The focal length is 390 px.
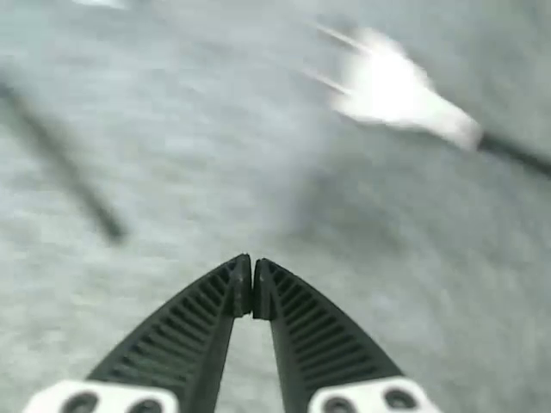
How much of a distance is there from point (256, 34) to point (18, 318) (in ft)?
0.469

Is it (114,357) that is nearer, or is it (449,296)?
(114,357)

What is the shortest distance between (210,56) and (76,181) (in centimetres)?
6.9

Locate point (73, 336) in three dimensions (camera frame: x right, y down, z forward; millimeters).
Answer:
(-79, 54, 157)

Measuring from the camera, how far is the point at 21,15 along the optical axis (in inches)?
5.54

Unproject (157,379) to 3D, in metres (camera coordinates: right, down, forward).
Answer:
(-0.023, 0.036, 0.079)

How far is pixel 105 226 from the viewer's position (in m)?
0.150

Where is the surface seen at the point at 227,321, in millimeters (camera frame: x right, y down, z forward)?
(-12, 32, 106)

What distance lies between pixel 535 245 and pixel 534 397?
6.6 centimetres

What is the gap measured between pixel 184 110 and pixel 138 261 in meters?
0.060

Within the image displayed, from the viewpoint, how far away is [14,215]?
0.150 m

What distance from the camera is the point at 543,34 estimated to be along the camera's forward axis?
5.03 inches

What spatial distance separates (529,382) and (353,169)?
0.373 ft

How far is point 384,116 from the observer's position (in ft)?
0.439

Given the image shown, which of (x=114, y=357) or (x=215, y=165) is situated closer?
(x=114, y=357)

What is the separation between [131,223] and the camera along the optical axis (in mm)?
149

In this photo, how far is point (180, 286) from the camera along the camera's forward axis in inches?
6.00

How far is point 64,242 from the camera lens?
151mm

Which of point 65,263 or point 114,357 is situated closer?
point 114,357

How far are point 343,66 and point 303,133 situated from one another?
0.025 m

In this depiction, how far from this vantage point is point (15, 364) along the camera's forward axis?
0.160 metres
